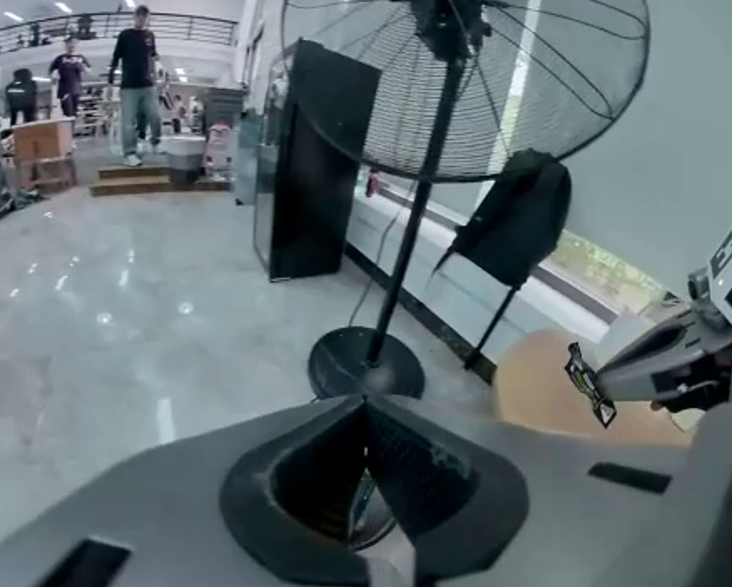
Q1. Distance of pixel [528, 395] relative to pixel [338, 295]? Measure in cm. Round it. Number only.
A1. 99

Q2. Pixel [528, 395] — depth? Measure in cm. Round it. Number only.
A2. 32

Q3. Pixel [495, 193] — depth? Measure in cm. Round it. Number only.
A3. 82

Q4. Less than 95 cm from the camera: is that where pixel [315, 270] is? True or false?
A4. false

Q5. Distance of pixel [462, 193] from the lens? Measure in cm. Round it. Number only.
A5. 109

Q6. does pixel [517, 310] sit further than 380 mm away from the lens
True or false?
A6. true

